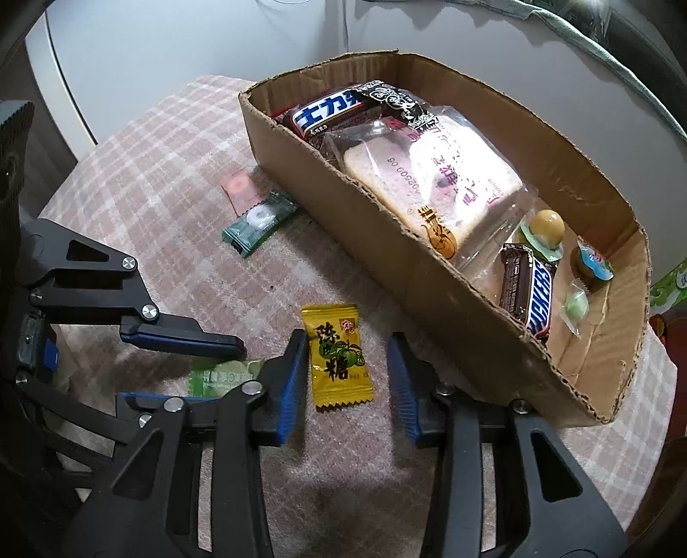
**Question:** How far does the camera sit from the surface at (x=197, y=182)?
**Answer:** The depth is 179 mm.

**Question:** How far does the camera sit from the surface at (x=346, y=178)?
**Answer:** The depth is 89 mm.

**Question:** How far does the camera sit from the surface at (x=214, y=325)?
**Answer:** The depth is 128 mm.

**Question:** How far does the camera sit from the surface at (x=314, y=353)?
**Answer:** The depth is 117 mm.

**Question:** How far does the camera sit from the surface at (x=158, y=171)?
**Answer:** The depth is 189 mm.

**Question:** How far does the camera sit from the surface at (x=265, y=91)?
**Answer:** The depth is 143 mm.

